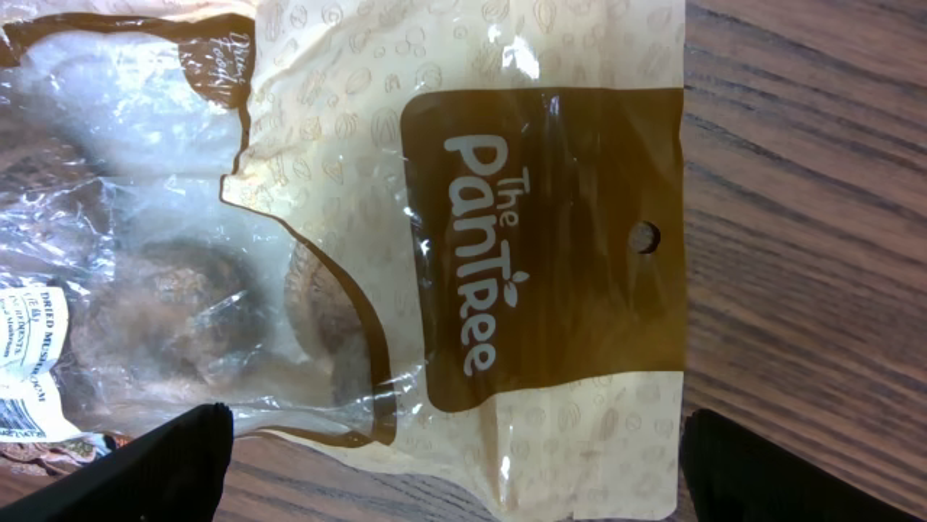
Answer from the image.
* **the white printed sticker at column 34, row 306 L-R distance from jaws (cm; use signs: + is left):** 11
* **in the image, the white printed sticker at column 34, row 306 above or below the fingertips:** above
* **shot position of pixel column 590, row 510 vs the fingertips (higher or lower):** lower
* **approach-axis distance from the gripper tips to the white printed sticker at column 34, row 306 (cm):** 4
